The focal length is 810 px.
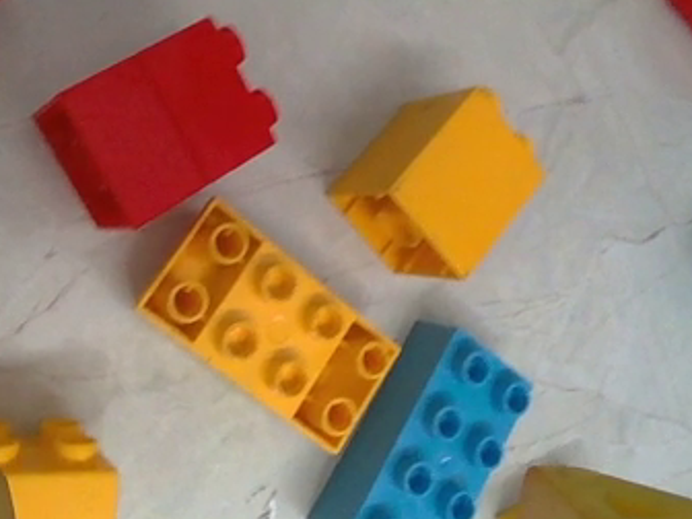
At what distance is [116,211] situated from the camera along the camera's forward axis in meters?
0.173

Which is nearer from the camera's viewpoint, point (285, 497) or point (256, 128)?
point (256, 128)

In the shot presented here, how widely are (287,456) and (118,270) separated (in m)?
0.067

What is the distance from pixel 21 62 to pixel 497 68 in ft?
0.459

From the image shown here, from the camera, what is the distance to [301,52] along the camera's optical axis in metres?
0.215

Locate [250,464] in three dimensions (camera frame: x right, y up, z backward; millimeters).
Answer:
(-25, -53, -211)

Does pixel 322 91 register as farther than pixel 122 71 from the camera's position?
Yes

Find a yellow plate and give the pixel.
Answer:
(270, 322)

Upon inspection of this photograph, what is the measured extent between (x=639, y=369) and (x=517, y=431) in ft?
0.177

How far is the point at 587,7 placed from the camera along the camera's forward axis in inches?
10.47

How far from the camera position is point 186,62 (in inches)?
6.54

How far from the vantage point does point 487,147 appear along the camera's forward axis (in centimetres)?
20.7

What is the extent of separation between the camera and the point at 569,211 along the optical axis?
264 millimetres

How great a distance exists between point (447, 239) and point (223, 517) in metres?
0.090

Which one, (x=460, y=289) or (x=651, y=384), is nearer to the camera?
(x=460, y=289)

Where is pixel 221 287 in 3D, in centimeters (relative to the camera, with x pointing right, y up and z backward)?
(-2.9, -0.6, -18.7)

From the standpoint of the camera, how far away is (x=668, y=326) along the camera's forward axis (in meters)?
0.287

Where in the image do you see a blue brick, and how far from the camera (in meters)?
(419,454), 0.214 meters

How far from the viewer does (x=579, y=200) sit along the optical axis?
26.6cm
